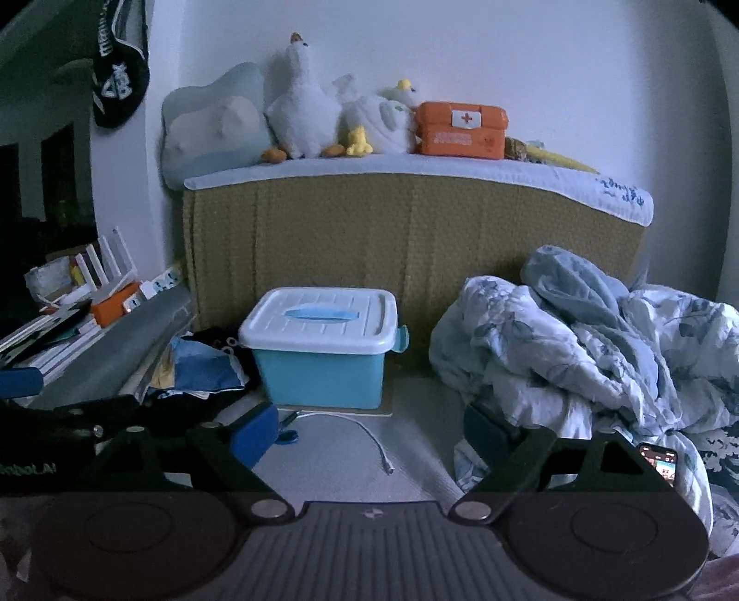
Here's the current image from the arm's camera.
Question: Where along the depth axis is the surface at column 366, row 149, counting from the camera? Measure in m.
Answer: about 0.657 meters

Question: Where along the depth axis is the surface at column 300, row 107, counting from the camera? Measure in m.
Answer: about 0.648 meters

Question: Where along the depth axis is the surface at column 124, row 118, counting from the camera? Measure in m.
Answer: about 0.595 meters

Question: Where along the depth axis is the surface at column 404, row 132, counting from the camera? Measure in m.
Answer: about 0.660 meters

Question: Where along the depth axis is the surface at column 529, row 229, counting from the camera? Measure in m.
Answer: about 0.667 meters

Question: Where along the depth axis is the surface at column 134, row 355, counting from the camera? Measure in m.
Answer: about 0.552 meters

